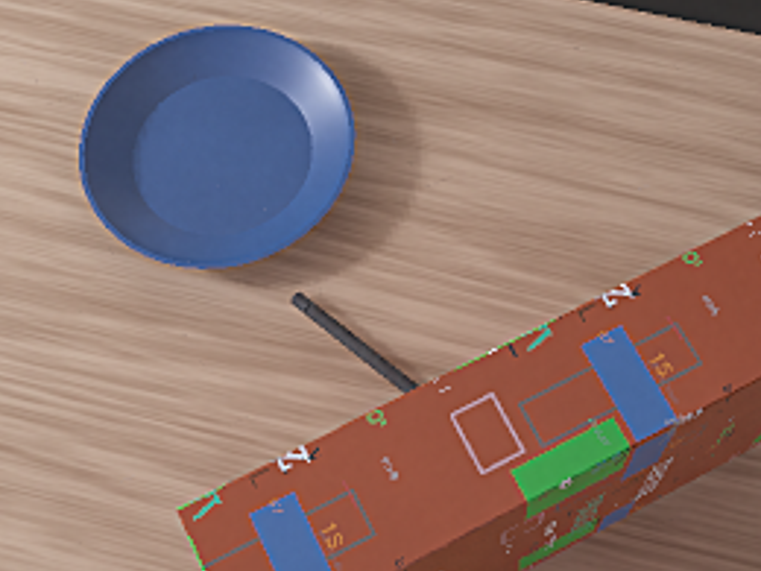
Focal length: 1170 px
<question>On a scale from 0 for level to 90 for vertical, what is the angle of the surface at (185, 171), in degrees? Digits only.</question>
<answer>0</answer>
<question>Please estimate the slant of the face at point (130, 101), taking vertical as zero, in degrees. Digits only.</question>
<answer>60</answer>
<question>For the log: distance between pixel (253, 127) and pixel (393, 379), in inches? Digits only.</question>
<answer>6.7</answer>
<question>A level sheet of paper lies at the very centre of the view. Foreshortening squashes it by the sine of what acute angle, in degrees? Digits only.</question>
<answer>67</answer>
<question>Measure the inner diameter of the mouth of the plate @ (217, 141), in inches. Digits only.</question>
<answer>5.7</answer>
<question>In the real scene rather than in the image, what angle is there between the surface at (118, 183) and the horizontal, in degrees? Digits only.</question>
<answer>28</answer>
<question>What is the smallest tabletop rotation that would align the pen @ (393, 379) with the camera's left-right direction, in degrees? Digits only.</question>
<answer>41</answer>
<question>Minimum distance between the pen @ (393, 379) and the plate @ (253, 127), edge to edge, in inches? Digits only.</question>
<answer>0.9</answer>
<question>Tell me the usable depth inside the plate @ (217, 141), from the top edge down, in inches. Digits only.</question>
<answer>0.5</answer>
